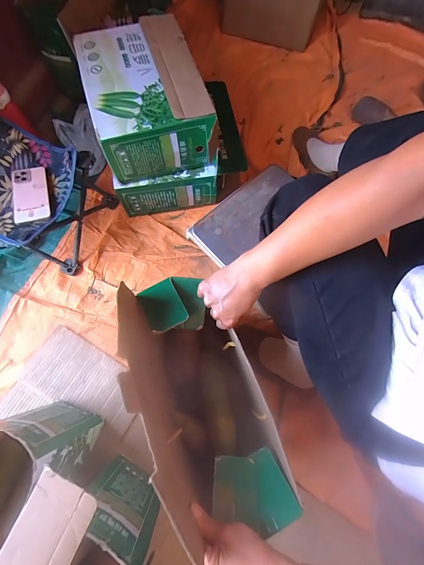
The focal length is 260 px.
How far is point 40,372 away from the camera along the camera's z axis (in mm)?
663

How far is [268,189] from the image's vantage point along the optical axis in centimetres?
73.3

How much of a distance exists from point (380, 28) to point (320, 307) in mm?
1510

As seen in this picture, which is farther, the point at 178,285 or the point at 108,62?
the point at 108,62

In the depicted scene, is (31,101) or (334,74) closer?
(31,101)

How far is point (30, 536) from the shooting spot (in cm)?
34.5

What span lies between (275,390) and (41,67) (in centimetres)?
115.8

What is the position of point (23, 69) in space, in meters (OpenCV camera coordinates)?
(-0.569, -0.644, 0.794)

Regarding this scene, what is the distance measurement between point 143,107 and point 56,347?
2.023 ft

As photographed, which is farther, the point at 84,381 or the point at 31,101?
the point at 31,101

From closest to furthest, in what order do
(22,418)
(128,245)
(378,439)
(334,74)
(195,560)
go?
(195,560) → (378,439) → (22,418) → (128,245) → (334,74)

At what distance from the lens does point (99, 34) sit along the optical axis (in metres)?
0.625

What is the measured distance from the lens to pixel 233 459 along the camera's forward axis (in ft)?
1.311

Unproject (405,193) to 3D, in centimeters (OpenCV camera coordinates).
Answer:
(16.9, -7.7, 22.9)

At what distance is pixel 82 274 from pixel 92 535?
0.571m

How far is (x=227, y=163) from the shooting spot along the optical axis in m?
0.714

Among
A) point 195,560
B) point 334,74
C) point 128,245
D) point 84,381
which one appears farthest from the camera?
point 334,74

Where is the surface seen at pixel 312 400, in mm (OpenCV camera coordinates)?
(233, 273, 608)

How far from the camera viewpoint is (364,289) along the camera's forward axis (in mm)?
345

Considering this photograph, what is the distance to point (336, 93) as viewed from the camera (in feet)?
3.310

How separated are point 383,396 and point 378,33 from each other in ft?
5.051

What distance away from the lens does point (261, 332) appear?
2.239 ft

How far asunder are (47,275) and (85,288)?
4.52 inches
